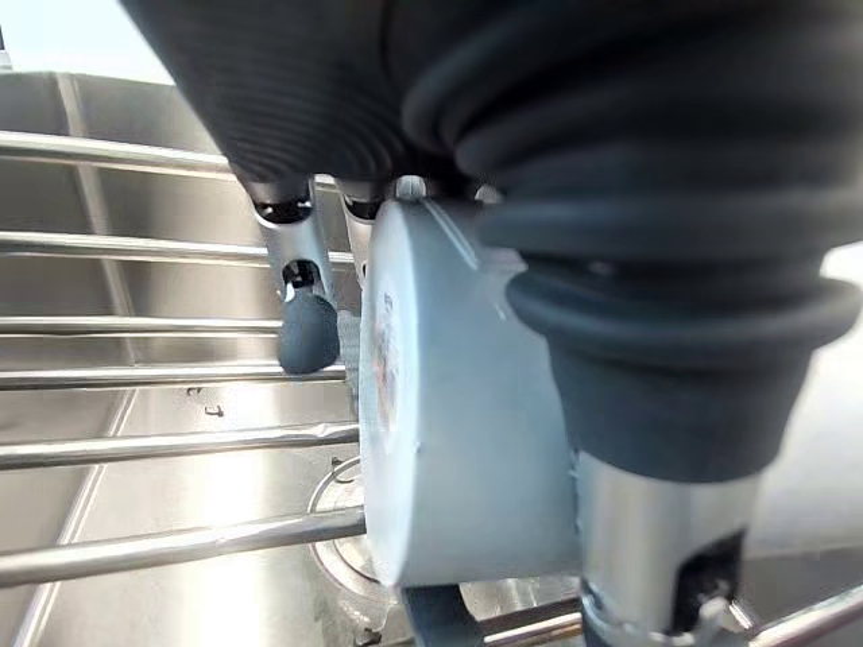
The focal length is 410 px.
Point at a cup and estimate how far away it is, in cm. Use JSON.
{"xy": [459, 430], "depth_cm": 7.4}
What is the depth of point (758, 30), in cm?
4.1
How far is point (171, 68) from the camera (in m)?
0.071
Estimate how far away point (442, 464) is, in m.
0.074
